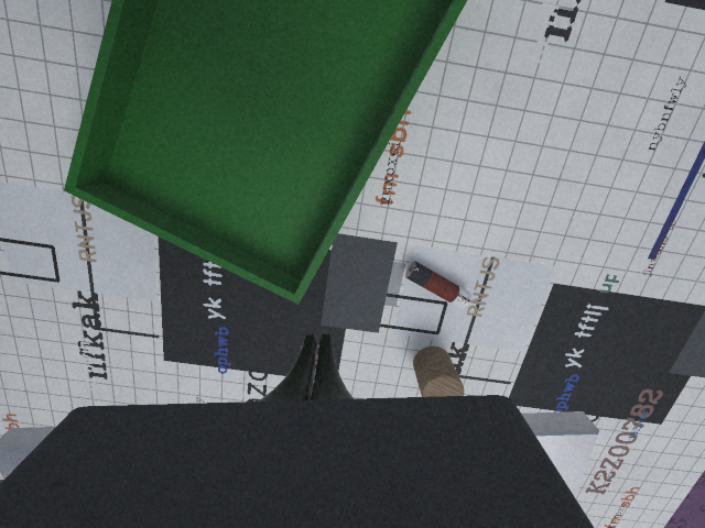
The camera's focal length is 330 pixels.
the battery near (x=438, y=285) range from camera: 235 millimeters
the tray near (x=250, y=121) vs the spot at pixel (x=692, y=363) farther: The spot at pixel (x=692, y=363)
the spot at pixel (x=182, y=77) compared to the cylinder near (x=436, y=373), nearer: The spot at pixel (x=182, y=77)
camera-to-spot at pixel (x=408, y=297) distance: 254 millimeters
depth reading for the spot at pixel (x=553, y=242): 239 millimeters
the spot at pixel (x=170, y=174) depth (from camera): 220 millimeters
